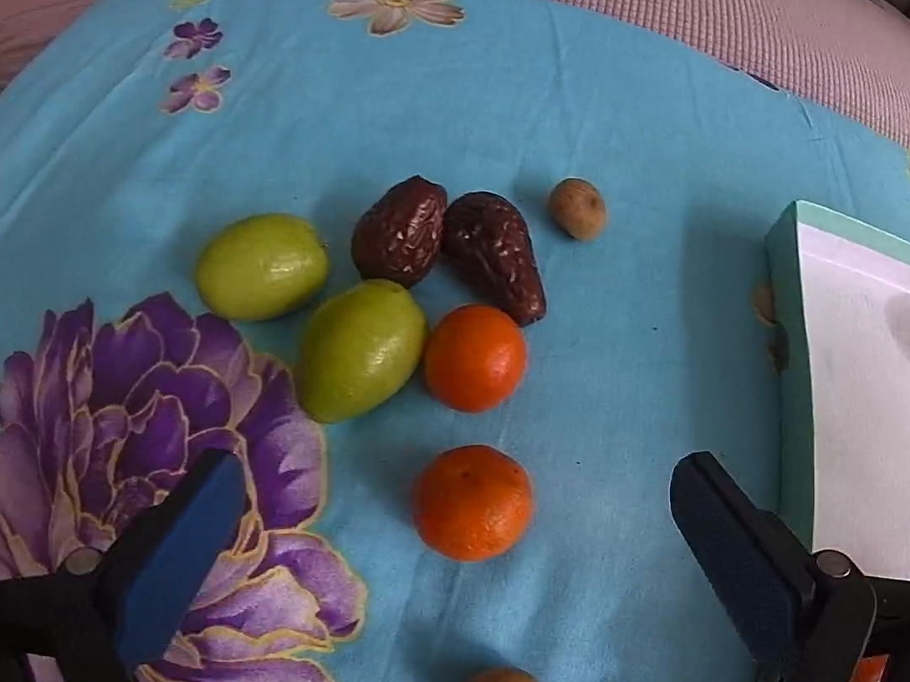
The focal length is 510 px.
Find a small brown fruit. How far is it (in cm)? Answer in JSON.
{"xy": [577, 207], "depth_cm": 20.1}
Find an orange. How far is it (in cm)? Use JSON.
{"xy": [473, 501], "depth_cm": 13.4}
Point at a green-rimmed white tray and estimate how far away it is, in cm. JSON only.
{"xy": [797, 344], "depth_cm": 16.8}
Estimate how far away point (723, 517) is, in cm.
8.2
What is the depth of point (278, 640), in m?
0.13
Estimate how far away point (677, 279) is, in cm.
20.6
